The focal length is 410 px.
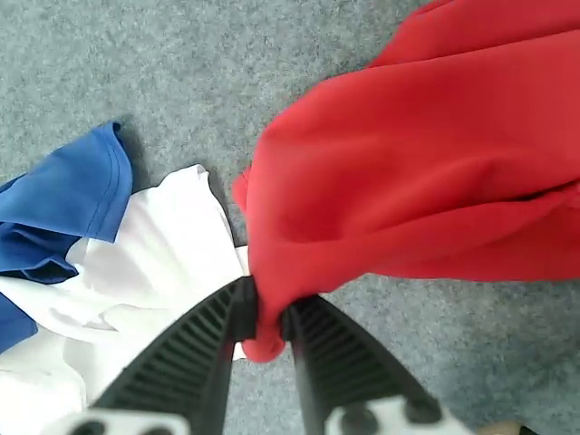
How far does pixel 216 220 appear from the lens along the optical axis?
275 millimetres

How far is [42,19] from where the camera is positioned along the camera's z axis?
31.4cm

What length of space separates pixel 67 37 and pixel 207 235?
7.43 inches

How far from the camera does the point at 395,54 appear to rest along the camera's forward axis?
22.1 cm

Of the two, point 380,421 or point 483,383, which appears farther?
point 483,383

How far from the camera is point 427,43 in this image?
213 mm

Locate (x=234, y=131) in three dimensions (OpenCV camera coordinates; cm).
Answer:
(-3.7, -6.0, 28.1)

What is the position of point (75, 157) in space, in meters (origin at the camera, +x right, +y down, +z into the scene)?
(-0.150, -0.043, 0.289)

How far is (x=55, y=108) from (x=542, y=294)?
36.0 cm

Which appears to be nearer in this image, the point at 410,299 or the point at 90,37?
the point at 410,299

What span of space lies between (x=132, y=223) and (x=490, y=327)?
23.8 cm

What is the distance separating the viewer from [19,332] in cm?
23.3

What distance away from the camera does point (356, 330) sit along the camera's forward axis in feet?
0.345

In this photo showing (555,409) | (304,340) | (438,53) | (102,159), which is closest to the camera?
(304,340)

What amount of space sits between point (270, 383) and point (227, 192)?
5.35 inches

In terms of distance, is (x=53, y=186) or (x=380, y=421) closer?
(x=380, y=421)

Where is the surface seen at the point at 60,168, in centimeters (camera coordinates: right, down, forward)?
(-15.4, -3.4, 27.7)

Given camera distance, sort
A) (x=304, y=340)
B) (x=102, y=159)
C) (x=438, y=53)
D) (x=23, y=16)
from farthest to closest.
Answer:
(x=23, y=16) > (x=102, y=159) > (x=438, y=53) > (x=304, y=340)

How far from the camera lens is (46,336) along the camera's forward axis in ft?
0.869

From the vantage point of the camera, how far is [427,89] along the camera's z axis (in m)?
0.189

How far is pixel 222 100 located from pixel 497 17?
170mm

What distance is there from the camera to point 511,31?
203 mm

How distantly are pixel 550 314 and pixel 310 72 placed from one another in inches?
8.23
